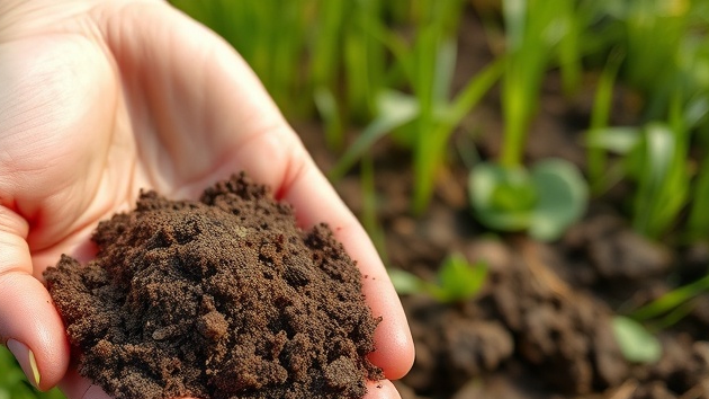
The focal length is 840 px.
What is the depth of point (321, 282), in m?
0.238
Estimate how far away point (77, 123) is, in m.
0.254
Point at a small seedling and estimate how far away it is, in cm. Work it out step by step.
Location: (529, 197)
Edges: (469, 194), (588, 200)
Apparent size = √((588 - 469)² + (200 - 194)²) = 119 px
Real size ≈ 4.8 cm
Depth = focal length × real size / apparent size = 840 × 4.8 / 119 = 33.9 cm
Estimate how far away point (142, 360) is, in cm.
22.2
